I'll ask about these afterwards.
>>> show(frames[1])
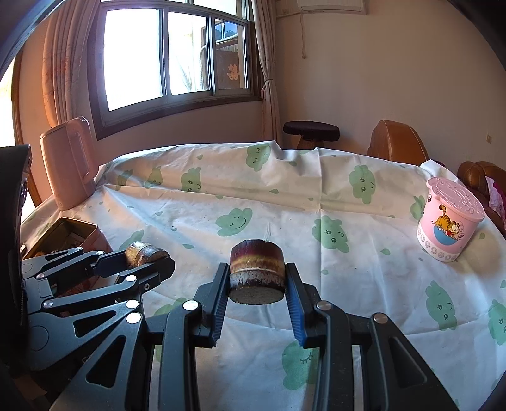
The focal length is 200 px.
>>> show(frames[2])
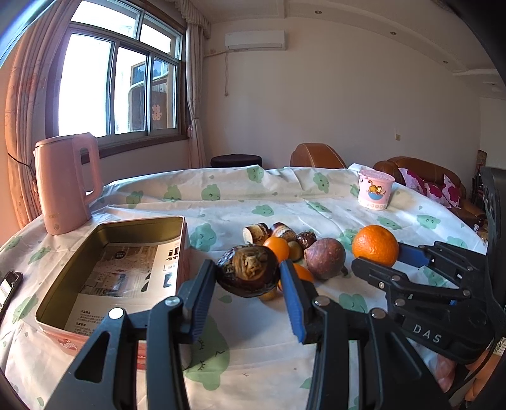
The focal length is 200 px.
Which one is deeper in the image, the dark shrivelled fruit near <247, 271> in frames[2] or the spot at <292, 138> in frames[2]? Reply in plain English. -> It's the spot at <292, 138> in frames[2].
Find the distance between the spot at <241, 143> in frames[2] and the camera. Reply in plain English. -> About 2.46 m from the camera.
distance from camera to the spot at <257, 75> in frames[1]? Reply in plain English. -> The depth is 1.78 m.
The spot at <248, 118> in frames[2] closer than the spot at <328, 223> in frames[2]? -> no
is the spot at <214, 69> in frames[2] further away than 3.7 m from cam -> no
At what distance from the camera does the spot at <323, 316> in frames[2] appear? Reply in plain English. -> I'd estimate 0.07 m.
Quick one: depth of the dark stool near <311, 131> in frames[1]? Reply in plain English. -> The camera is 1.68 m from the dark stool near <311, 131> in frames[1].
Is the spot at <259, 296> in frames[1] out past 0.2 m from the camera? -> no
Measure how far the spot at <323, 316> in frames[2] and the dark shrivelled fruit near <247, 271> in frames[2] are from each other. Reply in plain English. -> It comes to 0.05 m.
